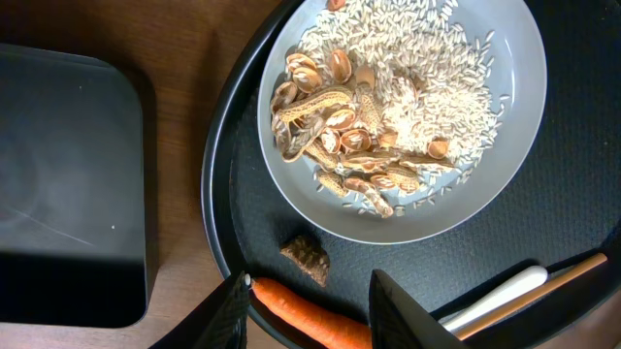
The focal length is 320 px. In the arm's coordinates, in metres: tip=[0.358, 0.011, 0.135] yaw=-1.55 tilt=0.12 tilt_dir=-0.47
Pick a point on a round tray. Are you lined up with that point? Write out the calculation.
Round tray: pixel (548, 222)
Going straight down, the gripper lands at: (298, 158)
Error right in the picture ≈ 0.212 m
Error up in the picture ≈ -0.060 m
Picture right, in the arm's axes = (cos(yaw), sin(yaw)) = (cos(-1.55), sin(-1.55)) = (0.021, -1.000)
Picture up, in the arm's axes = (-sin(yaw), cos(yaw)) = (1.000, 0.021)
Move = error right · picture right + error up · picture up = 0.212 · (0.021, -1.000) + (-0.060) · (1.000, 0.021) = (-0.056, -0.213) m
Goal = tip + move = (0.358, 0.011) + (-0.056, -0.213) = (0.302, -0.202) m
Length of the move = √((-0.056)² + (-0.213)²) = 0.220 m
Lined up (within 0.02 m)? 0.220 ≥ 0.02, so no
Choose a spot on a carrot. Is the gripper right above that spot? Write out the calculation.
Carrot: pixel (326, 326)
Going straight down, the gripper lands at: (298, 158)
Error right in the picture ≈ 0.024 m
Error up in the picture ≈ -0.146 m
Picture right, in the arm's axes = (cos(yaw), sin(yaw)) = (cos(-1.55), sin(-1.55)) = (0.021, -1.000)
Picture up, in the arm's axes = (-sin(yaw), cos(yaw)) = (1.000, 0.021)
Move = error right · picture right + error up · picture up = 0.024 · (0.021, -1.000) + (-0.146) · (1.000, 0.021) = (-0.145, -0.027) m
Goal = tip + move = (0.358, 0.011) + (-0.145, -0.027) = (0.213, -0.016) m
Length of the move = √((-0.145)² + (-0.027)²) = 0.147 m
Lined up (within 0.02 m)? 0.147 ≥ 0.02, so no
